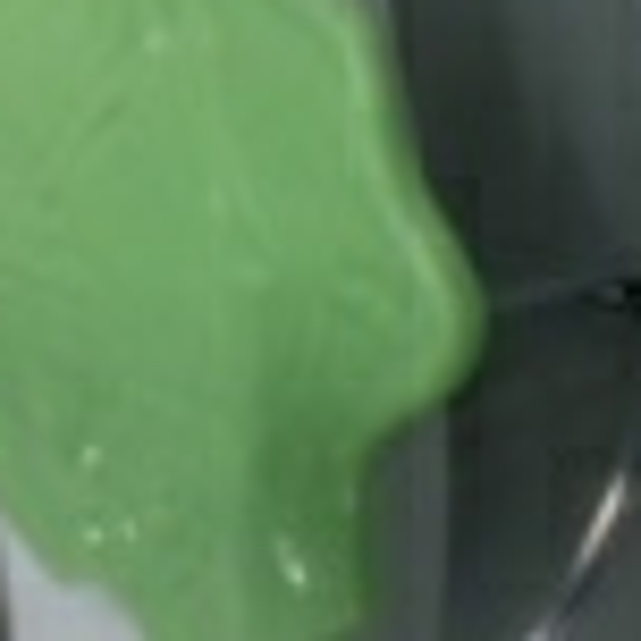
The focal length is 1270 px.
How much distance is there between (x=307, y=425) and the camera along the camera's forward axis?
3.56 inches

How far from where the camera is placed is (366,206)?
8.2cm

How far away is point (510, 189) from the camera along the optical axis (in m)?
0.184

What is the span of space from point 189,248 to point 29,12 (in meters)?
0.026

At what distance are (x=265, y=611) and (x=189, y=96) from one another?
39 mm

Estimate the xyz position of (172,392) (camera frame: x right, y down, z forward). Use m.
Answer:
(-0.012, 0.006, 0.103)

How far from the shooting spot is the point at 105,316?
0.108m

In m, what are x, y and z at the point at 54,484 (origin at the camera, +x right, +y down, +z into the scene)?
(-0.025, 0.016, 0.120)

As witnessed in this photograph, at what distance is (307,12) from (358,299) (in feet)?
0.061

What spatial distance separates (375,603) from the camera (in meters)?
0.092

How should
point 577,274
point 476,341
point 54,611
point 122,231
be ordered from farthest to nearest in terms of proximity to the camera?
point 577,274 > point 54,611 > point 122,231 > point 476,341

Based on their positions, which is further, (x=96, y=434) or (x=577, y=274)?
(x=577, y=274)

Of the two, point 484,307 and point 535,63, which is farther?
point 535,63

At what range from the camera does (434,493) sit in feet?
0.361

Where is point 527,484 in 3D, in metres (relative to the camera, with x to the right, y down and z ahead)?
(0.031, 0.025, 0.191)

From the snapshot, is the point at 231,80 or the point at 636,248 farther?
the point at 636,248

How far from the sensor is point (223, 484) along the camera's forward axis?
0.100 metres

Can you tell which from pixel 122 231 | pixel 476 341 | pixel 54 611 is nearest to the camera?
pixel 476 341

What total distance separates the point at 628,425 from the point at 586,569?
0.085 feet

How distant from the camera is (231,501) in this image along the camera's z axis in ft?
0.325

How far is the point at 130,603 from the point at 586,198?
95mm

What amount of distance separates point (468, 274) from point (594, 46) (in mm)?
107

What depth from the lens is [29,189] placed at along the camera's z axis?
113 mm
